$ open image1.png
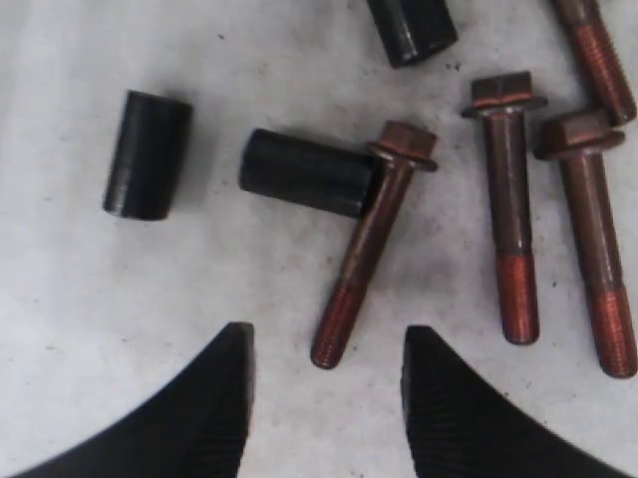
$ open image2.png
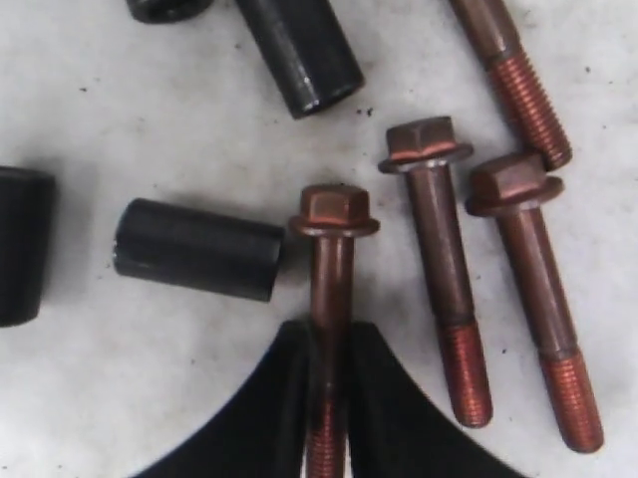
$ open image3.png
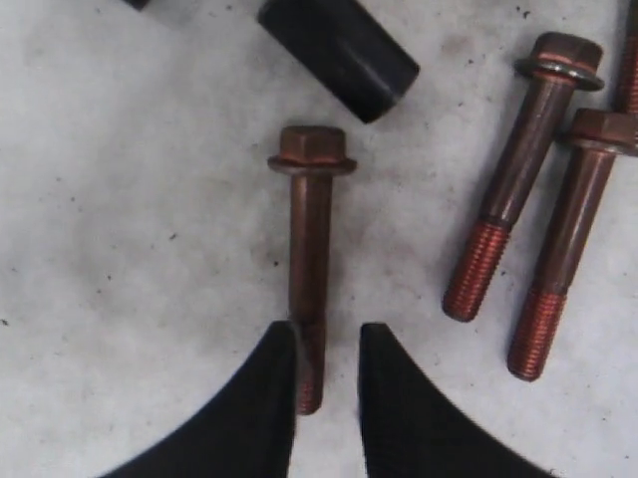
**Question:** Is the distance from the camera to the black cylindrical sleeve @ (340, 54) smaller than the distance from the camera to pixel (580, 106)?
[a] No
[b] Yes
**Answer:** [b]

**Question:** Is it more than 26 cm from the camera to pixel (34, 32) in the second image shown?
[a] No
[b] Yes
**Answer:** [a]

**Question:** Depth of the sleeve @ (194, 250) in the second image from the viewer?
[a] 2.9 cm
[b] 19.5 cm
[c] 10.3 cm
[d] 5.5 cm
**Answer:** [c]

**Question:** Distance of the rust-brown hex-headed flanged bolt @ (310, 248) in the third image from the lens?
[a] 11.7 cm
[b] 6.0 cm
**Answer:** [a]

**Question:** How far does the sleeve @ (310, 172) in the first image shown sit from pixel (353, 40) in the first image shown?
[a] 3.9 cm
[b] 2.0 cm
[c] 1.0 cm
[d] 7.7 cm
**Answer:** [a]

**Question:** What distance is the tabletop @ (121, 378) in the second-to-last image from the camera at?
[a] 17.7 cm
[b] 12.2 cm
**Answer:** [b]

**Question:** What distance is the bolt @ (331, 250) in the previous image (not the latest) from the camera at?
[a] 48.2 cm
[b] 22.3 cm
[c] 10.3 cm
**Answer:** [c]

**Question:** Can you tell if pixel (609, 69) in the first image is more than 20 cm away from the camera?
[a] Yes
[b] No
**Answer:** [b]

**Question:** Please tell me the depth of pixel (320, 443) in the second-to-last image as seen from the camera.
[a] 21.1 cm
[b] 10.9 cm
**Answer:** [b]

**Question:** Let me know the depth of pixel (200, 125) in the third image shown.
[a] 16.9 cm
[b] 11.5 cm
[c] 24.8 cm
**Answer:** [b]

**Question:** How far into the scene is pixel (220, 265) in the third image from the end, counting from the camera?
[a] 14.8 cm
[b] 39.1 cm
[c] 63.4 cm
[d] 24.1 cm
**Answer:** [a]

